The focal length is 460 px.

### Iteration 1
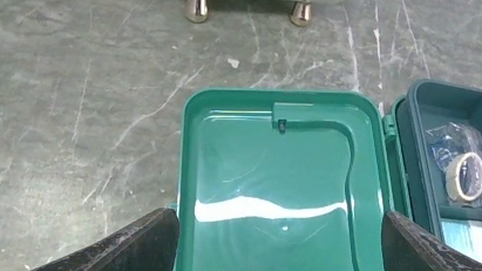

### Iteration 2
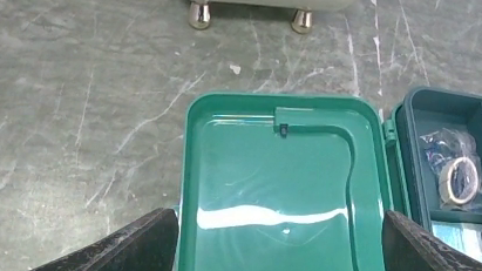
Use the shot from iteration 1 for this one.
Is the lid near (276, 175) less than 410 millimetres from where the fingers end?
Yes
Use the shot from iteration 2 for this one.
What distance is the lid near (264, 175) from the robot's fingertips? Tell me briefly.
Roughly 218 millimetres.
